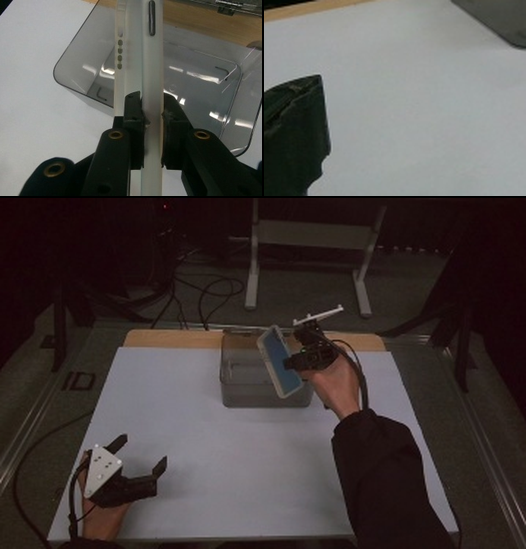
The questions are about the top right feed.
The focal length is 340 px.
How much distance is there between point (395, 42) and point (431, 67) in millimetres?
62

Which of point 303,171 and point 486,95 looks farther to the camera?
point 486,95

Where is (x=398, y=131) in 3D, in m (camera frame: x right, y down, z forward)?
(0.004, 0.023, 0.244)

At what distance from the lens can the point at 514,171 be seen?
0.198 metres

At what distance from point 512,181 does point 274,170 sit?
0.509 ft

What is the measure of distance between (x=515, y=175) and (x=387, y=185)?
0.076 meters

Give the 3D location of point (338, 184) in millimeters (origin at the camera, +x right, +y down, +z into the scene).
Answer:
(-32, 52, 217)

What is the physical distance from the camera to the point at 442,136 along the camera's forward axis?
233 mm

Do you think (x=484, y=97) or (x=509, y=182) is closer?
(x=509, y=182)

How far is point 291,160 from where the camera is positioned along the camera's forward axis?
79mm

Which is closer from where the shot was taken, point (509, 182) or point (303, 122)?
point (303, 122)

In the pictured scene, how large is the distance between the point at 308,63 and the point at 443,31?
137 millimetres

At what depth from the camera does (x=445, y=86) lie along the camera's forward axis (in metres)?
0.277

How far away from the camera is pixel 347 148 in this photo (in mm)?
239

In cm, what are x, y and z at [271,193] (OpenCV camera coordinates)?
(-2.3, 1.8, 7.3)

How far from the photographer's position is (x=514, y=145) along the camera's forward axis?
0.704 ft

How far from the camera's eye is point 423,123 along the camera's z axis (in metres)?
0.245

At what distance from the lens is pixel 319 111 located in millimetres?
90

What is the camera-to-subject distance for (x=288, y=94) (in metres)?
0.083

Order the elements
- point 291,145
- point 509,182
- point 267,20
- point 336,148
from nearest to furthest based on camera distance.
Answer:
point 291,145 → point 509,182 → point 336,148 → point 267,20

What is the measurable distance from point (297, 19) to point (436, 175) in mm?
289

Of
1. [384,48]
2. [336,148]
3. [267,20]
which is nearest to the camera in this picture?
[336,148]

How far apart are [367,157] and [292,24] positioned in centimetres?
24.4
